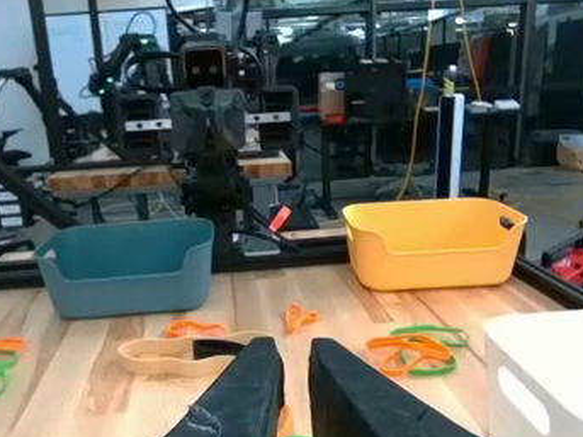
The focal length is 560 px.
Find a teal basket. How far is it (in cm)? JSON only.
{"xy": [128, 257], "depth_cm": 73.9}
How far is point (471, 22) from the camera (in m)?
4.024
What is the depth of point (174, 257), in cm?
74.4
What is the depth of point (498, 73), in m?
4.151
